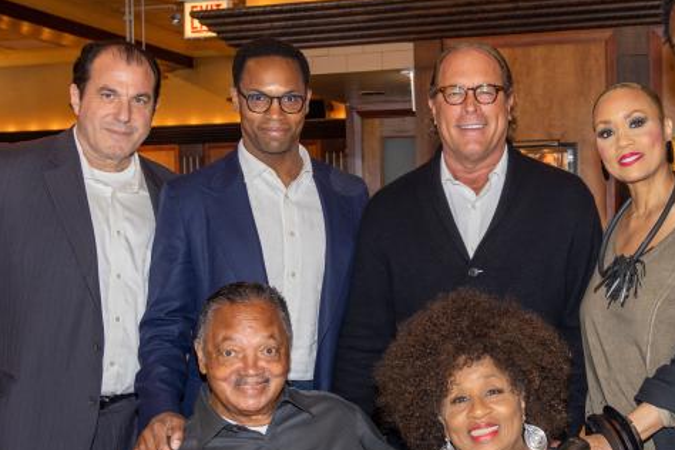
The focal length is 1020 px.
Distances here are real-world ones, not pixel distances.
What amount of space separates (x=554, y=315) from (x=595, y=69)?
3.83m

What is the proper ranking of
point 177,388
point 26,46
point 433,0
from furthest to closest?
point 26,46, point 433,0, point 177,388

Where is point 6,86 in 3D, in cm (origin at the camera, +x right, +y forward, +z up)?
(-481, 1591, 203)

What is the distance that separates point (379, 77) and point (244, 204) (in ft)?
13.2

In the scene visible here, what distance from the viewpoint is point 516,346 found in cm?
239

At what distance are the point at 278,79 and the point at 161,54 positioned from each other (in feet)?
37.4

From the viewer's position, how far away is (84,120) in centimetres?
304

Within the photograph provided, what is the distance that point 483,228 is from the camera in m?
2.85

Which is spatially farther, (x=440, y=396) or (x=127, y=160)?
(x=127, y=160)

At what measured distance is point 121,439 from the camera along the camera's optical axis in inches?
119

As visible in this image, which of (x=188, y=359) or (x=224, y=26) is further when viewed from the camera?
(x=224, y=26)

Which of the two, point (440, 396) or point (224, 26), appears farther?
point (224, 26)

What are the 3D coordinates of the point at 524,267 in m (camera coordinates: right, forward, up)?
(0.51, 2.74, -0.11)

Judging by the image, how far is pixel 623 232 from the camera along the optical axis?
258 centimetres

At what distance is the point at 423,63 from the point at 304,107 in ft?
11.8

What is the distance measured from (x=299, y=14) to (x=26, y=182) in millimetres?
3966

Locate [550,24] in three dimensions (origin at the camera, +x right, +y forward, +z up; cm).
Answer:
(131, 624, 124)

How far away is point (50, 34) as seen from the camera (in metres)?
12.8

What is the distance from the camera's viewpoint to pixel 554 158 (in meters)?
6.26

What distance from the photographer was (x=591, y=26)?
6.19 m

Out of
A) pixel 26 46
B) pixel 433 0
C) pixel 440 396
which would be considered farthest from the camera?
pixel 26 46

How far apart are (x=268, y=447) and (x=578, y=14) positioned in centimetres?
439

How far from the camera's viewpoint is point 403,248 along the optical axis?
2.84m
